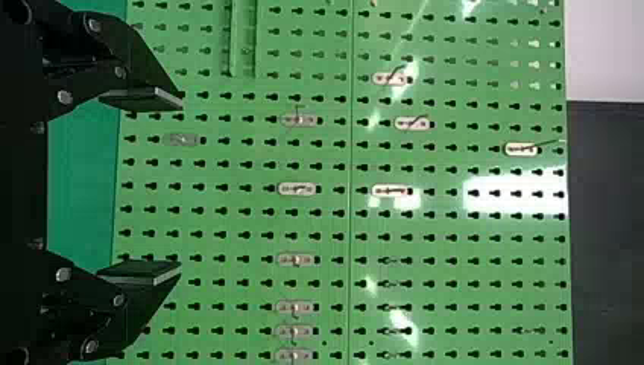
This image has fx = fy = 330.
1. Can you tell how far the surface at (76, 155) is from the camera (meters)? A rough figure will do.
0.72 m
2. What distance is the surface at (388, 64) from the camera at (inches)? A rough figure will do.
32 in
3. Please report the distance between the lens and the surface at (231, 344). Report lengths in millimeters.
756 mm
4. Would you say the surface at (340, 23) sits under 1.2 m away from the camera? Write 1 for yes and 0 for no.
1
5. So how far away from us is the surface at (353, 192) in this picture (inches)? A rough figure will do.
31 in
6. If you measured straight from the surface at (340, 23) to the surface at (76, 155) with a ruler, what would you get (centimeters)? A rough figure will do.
69 cm
